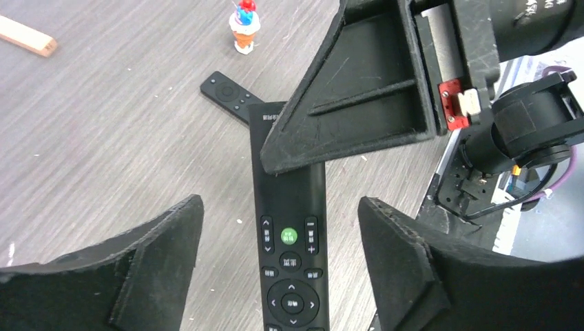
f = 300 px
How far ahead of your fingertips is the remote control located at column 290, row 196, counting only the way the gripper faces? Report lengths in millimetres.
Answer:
About 6 mm.
